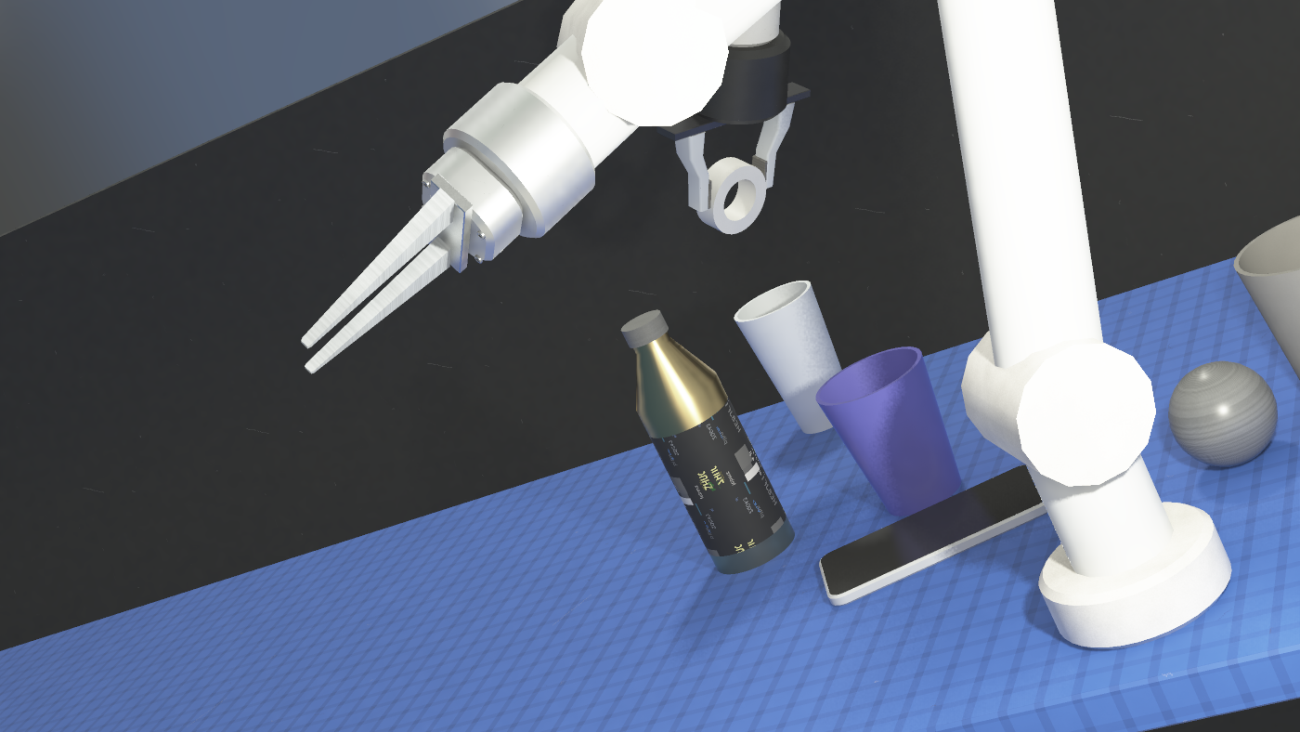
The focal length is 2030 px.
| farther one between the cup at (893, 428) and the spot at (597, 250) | the spot at (597, 250) |
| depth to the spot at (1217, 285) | 149 cm |
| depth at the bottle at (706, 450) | 138 cm |
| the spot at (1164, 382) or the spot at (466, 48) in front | the spot at (1164, 382) |
